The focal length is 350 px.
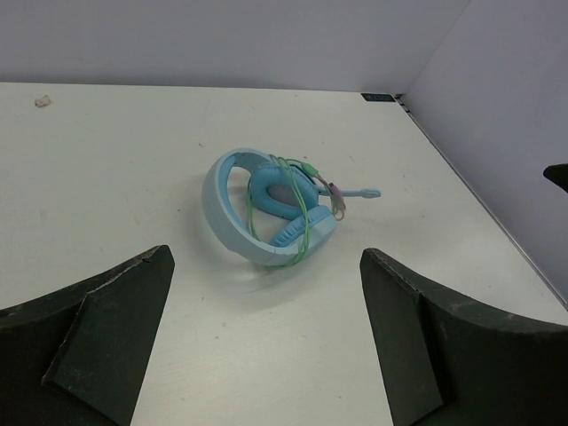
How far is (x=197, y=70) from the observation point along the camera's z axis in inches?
27.82

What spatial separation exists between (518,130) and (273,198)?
0.597 m

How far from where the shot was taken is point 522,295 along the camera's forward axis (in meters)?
0.653

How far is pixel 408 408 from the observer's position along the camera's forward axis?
99mm

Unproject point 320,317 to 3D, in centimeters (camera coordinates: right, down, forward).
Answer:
(6.3, 14.6, 50.3)

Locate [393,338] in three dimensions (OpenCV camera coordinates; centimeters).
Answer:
(3.7, 3.9, 11.1)

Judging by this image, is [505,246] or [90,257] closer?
[90,257]

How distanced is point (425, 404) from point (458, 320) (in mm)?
31

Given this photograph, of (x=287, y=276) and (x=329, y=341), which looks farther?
(x=287, y=276)

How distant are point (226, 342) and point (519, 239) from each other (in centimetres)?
72.1

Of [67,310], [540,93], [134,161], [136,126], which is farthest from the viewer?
[540,93]

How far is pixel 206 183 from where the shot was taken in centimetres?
46.9

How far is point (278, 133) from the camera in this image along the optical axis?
0.714 m

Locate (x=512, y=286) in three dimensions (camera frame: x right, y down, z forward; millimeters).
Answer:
(451, 134, 660)

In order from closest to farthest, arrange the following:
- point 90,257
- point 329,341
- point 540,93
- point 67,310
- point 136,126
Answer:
point 67,310, point 90,257, point 329,341, point 136,126, point 540,93

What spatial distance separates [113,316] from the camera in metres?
0.101

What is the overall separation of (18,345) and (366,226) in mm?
611

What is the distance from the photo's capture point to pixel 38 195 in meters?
0.480

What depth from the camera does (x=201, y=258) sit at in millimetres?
500

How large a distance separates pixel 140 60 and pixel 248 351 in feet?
1.812

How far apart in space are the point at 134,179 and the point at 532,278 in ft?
2.540

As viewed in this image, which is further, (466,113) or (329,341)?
(466,113)

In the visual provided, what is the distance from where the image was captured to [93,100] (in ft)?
2.016
